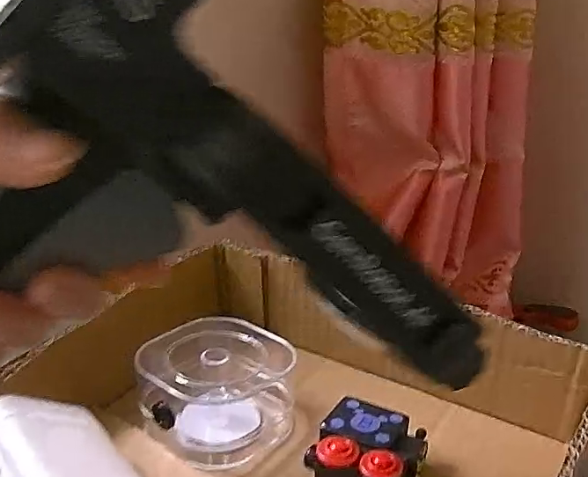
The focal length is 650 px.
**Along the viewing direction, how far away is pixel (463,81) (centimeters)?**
I'd estimate 69 centimeters.

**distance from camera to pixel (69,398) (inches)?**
The camera is 13 inches from pixel (69,398).

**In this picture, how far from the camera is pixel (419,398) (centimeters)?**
Depth: 37 centimeters.

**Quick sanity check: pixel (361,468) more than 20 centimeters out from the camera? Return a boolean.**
true

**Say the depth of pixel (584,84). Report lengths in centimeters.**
Around 91 centimeters.

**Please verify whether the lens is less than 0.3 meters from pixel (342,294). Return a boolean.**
true

